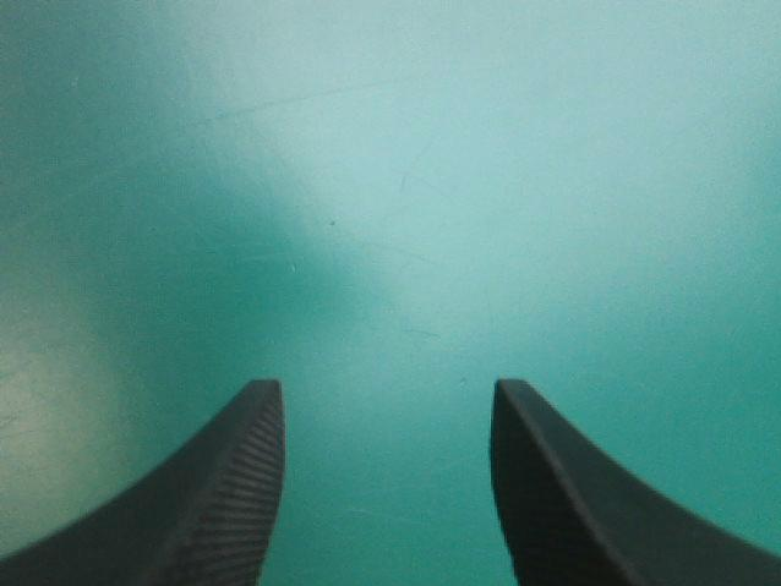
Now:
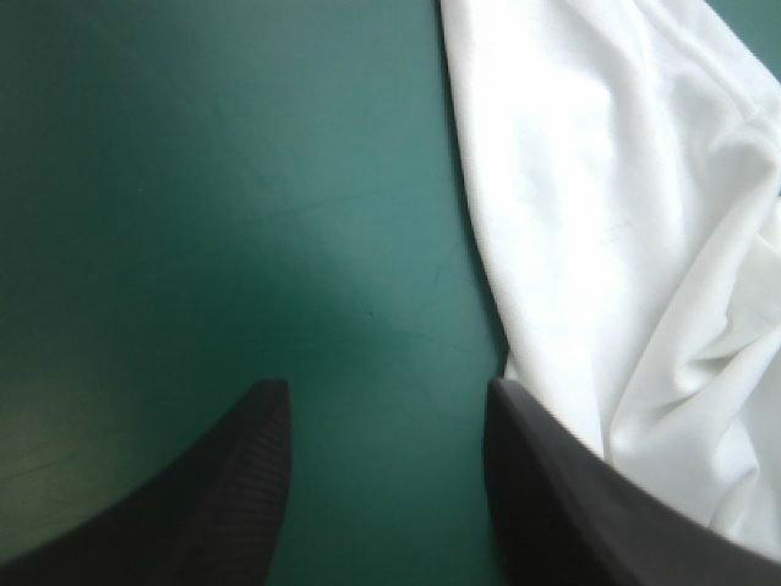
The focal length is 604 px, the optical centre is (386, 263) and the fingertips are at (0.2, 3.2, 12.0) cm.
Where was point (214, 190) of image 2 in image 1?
[156, 84]
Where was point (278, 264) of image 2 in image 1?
[232, 169]
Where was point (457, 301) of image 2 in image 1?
[425, 212]
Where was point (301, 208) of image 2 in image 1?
[256, 107]
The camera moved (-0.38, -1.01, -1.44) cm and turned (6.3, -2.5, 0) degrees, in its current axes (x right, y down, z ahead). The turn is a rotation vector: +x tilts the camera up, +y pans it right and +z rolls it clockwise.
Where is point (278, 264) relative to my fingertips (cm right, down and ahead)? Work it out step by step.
In image 1: (232, 169)
Lens distortion: small
Corrected for the turn = (232, 169) rotated by (-6.3, 2.5, 0) degrees = (261, 237)
Shift in y = 237 - 264 = -27 px
Pixels from centre = 237 - 263 = -26 px
Depth = (focal length × move down - pixels from centre × move ahead) / shift = (604 × (-1.01) - (-26) × (-1.44)) / (-27) = (-610.04 - 37.44) / (-27) = -647.48 / (-27) = 24.0 cm
Right of the camera = (x - centre x) × depth / focal length = (278 - 386) × 24.0 / 604 = -4.3 cm
Down from the camera = (y - centre y) × depth / focal length = (264 - 263) × 24.0 / 604 = 0.0 cm
Offset = (right, down, depth) - fingertips = (-4.3, 0.0, 24.0) - (0.2, 3.2, 12.0) = (-4.5, -3.2, 12.0) cm
Would closing now pinch that exact spot? no
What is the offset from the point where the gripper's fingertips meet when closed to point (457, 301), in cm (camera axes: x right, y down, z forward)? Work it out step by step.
In image 1: (425, 212)
Lens distortion: small
Corrected for the turn = (425, 212) rotated by (-6.3, 2.5, 0) degrees = (451, 278)
Shift in y = 278 - 301 = -23 px
Pixels from centre = 278 - 263 = 15 px
Depth = (focal length × move down - pixels from centre × move ahead) / shift = (604 × (-1.01) - 15 × (-1.44)) / (-23) = (-610.04 - (-21.6)) / (-23) = -588.44 / (-23) = 25.6 cm
Right of the camera = (x - centre x) × depth / focal length = (457 - 386) × 25.6 / 604 = 3.0 cm
Down from the camera = (y - centre y) × depth / focal length = (301 - 263) × 25.6 / 604 = 1.6 cm
Offset = (right, down, depth) - fingertips = (3.0, 1.6, 25.6) - (0.2, 3.2, 12.0) = (2.8, -1.6, 13.6) cm
Would closing now pinch that exact spot? no
